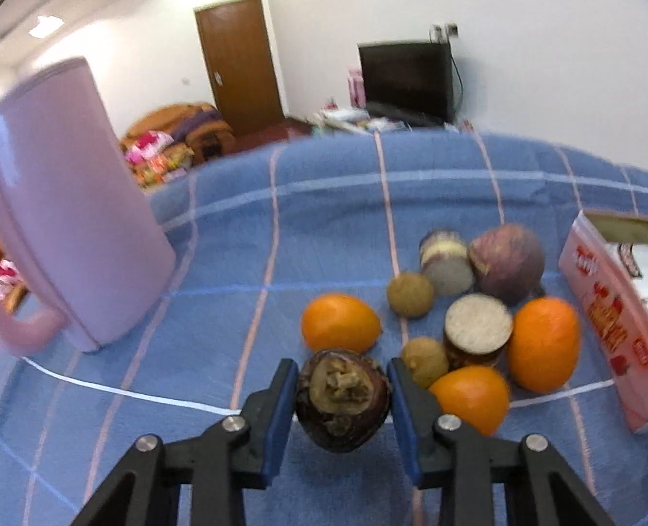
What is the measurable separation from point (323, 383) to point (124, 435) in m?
0.14

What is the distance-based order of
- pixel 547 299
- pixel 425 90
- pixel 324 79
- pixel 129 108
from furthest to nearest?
pixel 129 108
pixel 324 79
pixel 425 90
pixel 547 299

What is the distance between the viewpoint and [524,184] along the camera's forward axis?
0.20 metres

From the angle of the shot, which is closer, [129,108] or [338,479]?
[338,479]

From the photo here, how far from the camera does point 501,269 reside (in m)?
0.14

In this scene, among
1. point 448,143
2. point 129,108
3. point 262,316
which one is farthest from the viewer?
point 129,108

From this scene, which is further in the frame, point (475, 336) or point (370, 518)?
point (475, 336)

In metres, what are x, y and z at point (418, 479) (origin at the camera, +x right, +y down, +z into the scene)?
(0.024, 0.055, 0.058)

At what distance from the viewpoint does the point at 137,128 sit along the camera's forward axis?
280.0 centimetres

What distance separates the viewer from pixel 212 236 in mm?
258

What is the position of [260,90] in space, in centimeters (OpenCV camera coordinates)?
(-90.1, -242.5, 358.5)

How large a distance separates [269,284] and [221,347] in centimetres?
5.7

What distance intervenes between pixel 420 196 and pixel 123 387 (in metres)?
0.25

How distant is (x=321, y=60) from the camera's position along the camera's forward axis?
245.1cm

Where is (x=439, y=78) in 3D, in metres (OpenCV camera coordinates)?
(0.541, -0.918, 1.173)

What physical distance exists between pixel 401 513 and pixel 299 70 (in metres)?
3.79

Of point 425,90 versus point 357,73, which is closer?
point 425,90

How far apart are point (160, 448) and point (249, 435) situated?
27 mm

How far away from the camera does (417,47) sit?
46.38 inches

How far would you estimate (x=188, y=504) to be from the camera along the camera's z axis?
0.10m

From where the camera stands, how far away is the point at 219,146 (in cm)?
281.8

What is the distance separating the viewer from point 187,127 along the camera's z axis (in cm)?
280.1

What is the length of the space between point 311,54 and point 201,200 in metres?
3.12
